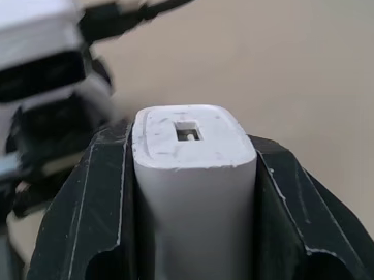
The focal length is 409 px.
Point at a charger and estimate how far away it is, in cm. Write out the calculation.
Position in the image: (194, 207)
Opposite edges: (152, 219), (251, 219)
Size in pixels = 251 − 152 = 99 px
True size ≈ 1.8 cm
Depth = focal length × true size ÷ size in pixels = 409 × 1.8 ÷ 99 = 7.4 cm
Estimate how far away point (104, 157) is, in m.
0.07
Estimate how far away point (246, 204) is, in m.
0.07
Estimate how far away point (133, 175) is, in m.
0.07
